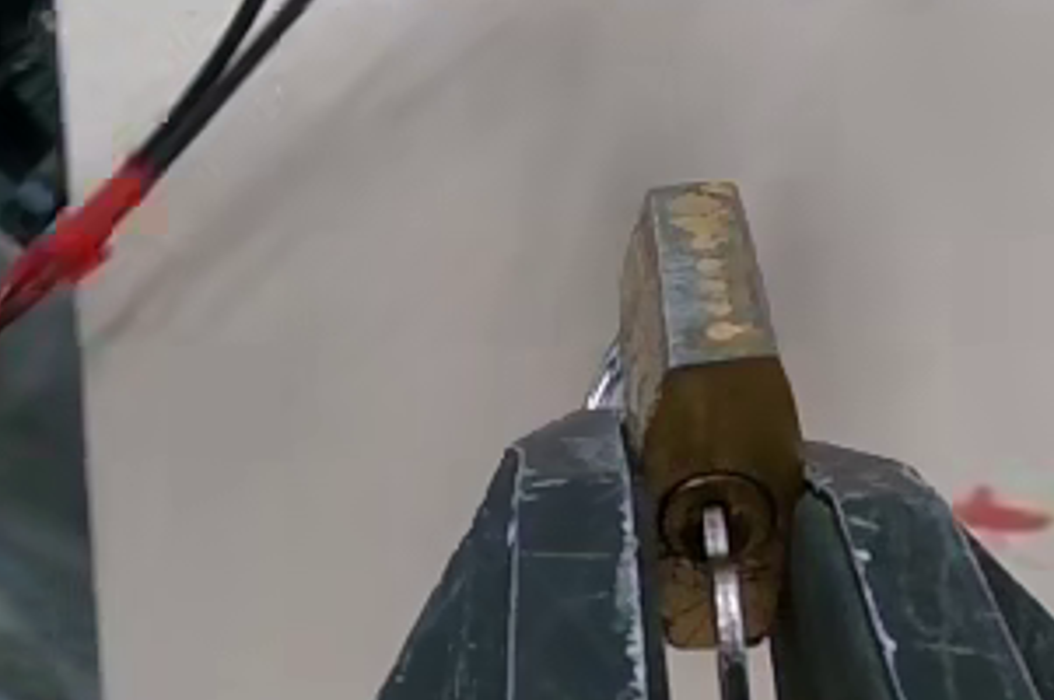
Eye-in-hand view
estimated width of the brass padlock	11 millimetres
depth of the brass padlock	87 millimetres
